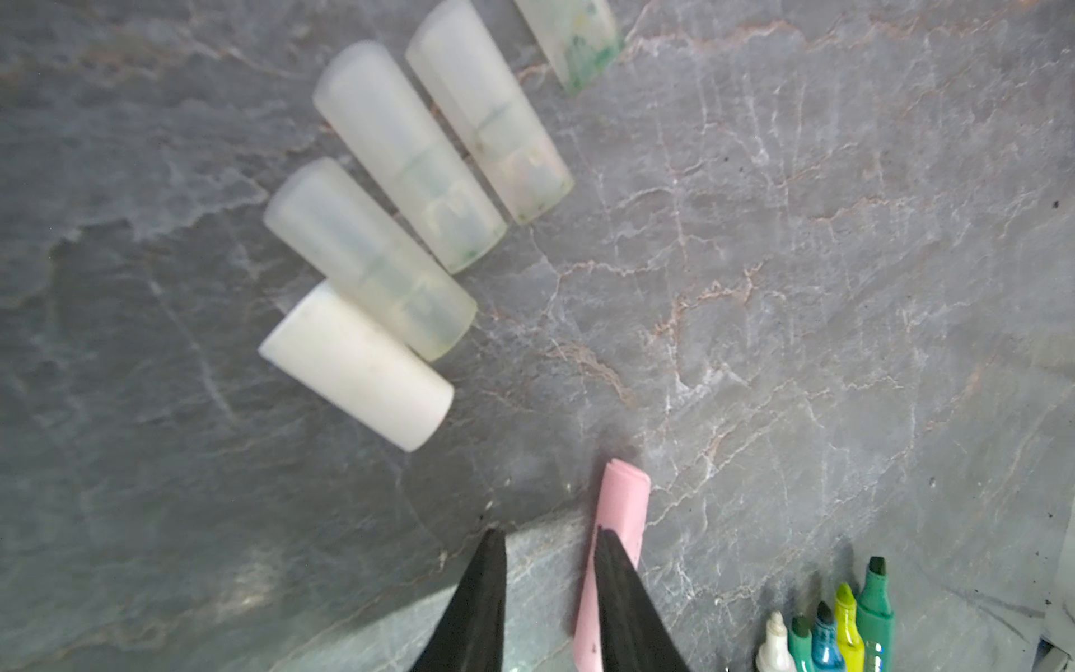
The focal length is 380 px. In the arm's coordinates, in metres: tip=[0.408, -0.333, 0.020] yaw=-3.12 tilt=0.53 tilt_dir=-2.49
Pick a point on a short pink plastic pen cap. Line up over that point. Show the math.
Short pink plastic pen cap: pixel (622, 505)
Spot straight below the gripper: (532, 527)
Error right in the picture ≈ 0.024 m
Error up in the picture ≈ 0.003 m
Picture right, in the arm's axes = (cos(yaw), sin(yaw)) = (cos(-3.12), sin(-3.12)) = (-1.000, -0.022)
Picture up, in the arm's axes = (-sin(yaw), cos(yaw)) = (0.022, -1.000)
Move = error right · picture right + error up · picture up = 0.024 · (-1.000, -0.022) + 0.003 · (0.022, -1.000) = (-0.024, -0.004) m
New position = tip + move = (0.408, -0.333) + (-0.024, -0.004) = (0.384, -0.337) m
Length of the move = √((-0.024)² + (-0.004)²) = 0.024 m
Lined up to begin with (within 0.02 m)? 0.024 ≥ 0.02, so no
